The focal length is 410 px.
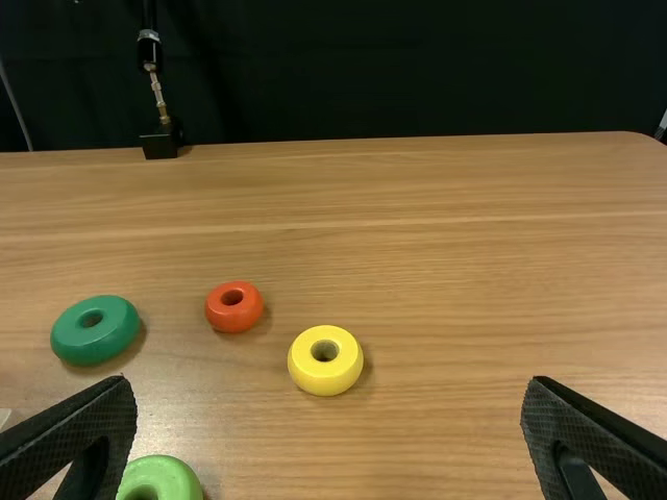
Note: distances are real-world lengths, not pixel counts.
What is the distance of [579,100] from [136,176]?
663 mm

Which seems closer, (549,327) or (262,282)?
(549,327)

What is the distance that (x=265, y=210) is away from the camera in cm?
44.3

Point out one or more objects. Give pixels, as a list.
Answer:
- dark green ring (95,329)

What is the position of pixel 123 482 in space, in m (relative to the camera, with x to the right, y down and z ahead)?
(-0.101, 0.115, 0.198)

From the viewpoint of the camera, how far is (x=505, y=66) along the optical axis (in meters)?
0.596

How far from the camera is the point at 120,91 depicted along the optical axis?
2.027 feet

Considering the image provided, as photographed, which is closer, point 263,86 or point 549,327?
point 549,327

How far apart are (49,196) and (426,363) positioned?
0.481 metres

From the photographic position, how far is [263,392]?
0.855 feet

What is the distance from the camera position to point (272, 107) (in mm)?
637

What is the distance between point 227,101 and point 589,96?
561 mm

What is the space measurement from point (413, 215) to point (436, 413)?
0.227 meters

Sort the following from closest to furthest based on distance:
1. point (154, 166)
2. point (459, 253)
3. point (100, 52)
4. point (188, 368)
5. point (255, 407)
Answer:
point (255, 407) < point (188, 368) < point (459, 253) < point (154, 166) < point (100, 52)

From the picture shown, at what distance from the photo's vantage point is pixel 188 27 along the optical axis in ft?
1.887

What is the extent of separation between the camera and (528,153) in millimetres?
537

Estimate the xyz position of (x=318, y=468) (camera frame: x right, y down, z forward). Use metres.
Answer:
(-0.005, 0.119, 0.220)

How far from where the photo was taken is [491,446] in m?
0.226
